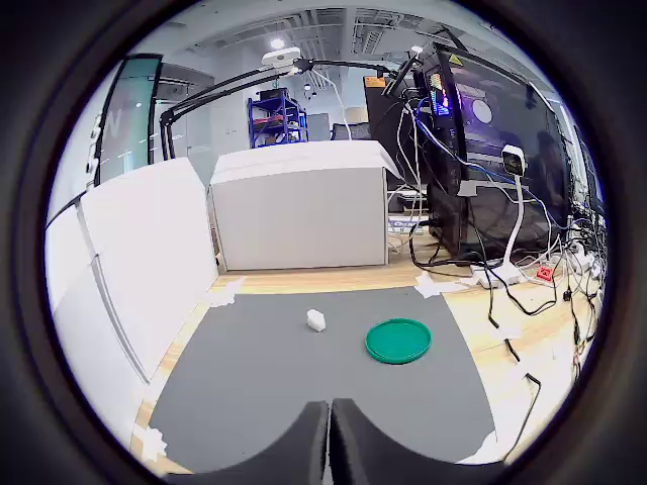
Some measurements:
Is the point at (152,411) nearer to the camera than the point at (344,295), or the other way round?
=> The closer one is the point at (152,411).
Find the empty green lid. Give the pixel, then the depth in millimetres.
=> (398,341), 341 mm
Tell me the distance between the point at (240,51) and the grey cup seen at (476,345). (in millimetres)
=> I don't see the grey cup anywhere in the frame.
